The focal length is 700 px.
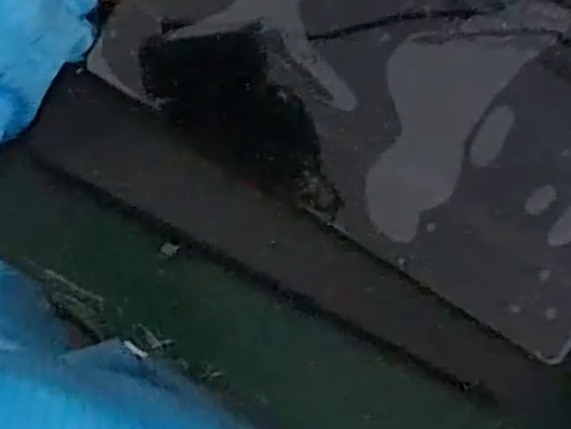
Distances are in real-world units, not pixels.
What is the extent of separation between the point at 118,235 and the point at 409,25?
0.151 meters

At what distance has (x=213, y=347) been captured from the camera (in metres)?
0.310

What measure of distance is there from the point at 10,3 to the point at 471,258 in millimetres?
213

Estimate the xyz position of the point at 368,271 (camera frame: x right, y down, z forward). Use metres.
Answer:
(0.034, 0.024, 0.317)

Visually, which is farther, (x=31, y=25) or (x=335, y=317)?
(x=335, y=317)

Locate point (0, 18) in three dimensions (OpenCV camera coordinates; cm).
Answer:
(-10.0, -6.9, 23.1)

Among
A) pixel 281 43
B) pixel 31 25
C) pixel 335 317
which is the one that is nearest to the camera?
pixel 31 25

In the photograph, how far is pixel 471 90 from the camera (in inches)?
11.76

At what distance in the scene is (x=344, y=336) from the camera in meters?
0.320

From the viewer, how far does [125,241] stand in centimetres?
30.2

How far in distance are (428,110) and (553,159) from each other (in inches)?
2.22

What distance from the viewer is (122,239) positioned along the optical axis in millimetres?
302

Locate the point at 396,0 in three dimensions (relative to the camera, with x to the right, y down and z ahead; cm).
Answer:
(4.4, -8.8, 28.9)

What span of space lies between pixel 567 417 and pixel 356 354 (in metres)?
0.105

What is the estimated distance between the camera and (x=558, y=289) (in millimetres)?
325

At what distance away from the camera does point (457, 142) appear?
30.3 centimetres

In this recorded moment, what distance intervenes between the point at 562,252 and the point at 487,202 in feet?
0.131

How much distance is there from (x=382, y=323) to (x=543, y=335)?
6.8 cm

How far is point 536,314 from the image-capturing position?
32.5cm

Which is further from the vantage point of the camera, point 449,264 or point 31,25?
point 449,264

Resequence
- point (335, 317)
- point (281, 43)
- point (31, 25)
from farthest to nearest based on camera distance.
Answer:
point (335, 317) > point (281, 43) > point (31, 25)

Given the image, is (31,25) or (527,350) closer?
(31,25)

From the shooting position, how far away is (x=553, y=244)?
1.050 feet
